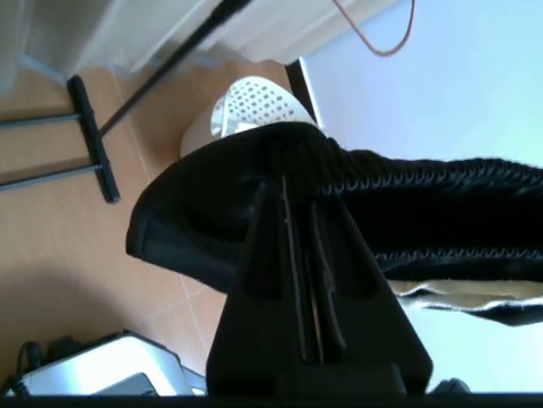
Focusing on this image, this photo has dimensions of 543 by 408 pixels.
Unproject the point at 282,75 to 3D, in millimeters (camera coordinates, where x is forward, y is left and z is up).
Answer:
(1740, -50, 605)

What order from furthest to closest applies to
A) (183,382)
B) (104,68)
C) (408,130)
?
(408,130), (104,68), (183,382)

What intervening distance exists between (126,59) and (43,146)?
14.51 inches

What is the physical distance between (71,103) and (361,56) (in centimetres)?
113.8

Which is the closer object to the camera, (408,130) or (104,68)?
(104,68)

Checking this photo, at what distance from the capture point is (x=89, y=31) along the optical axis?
883 mm

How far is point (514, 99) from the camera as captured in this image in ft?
4.08

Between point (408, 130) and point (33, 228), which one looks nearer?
point (33, 228)

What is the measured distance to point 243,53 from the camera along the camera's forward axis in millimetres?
1507

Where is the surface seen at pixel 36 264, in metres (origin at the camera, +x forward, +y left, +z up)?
(1.012, 0.651, -0.168)

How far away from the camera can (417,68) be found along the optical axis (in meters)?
1.44

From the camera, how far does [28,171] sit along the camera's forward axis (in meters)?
1.04

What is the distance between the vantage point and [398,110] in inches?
60.62

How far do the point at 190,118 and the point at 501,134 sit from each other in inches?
44.67

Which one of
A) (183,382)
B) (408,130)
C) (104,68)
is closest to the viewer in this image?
(183,382)

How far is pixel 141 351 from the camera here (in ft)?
2.99

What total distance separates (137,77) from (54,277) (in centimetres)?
71.0

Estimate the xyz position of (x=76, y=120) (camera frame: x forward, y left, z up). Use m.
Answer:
(1.137, 0.606, 0.259)

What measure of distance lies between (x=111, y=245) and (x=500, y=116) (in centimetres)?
137.6

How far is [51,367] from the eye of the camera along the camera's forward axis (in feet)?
2.65

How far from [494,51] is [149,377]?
1457 mm

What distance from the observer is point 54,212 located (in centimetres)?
106.4

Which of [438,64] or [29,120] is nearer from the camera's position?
[29,120]
